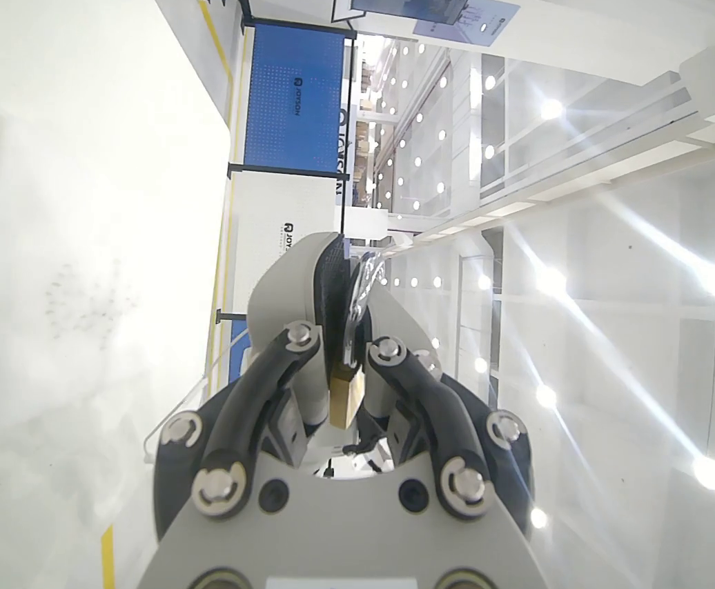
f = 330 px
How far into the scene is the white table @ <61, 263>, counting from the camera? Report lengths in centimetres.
24.4 centimetres
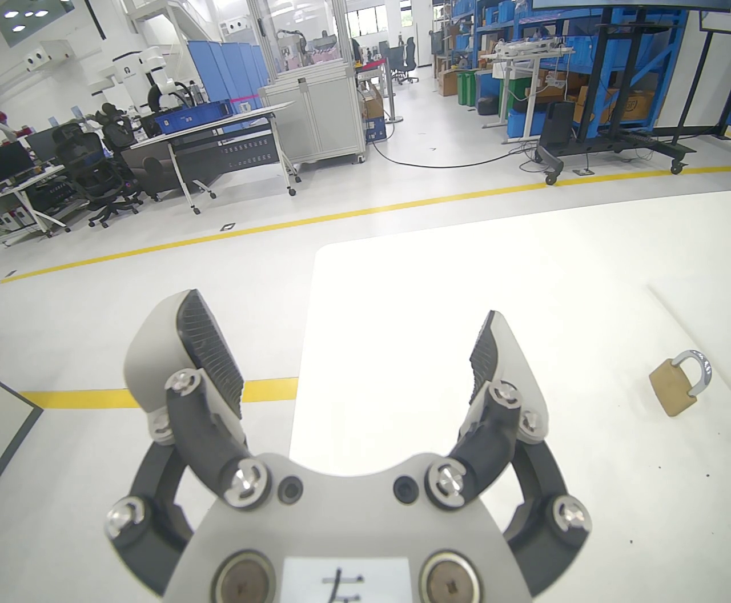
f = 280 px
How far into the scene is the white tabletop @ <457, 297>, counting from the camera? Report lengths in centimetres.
37.7 centimetres
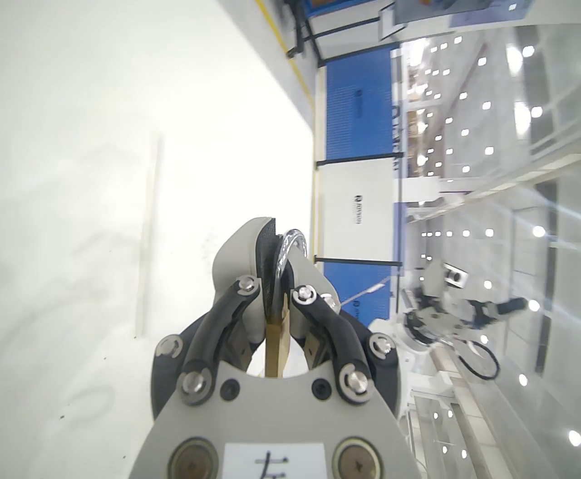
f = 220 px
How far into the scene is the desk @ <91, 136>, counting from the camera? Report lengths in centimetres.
15.0 centimetres
